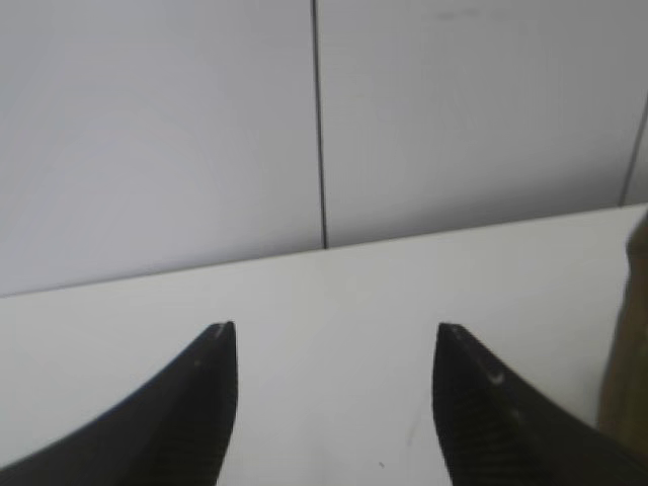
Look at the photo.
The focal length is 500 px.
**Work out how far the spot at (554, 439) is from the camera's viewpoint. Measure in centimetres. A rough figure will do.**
Close to 7 cm.

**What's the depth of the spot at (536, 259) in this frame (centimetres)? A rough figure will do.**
Roughly 55 cm from the viewpoint.

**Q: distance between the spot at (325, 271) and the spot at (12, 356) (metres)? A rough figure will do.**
Looks like 0.30 m.

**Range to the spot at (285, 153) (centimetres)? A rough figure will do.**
It's about 51 cm away.

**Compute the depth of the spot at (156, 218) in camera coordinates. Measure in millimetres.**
Somewhere near 526 mm.

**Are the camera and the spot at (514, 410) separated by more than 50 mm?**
yes

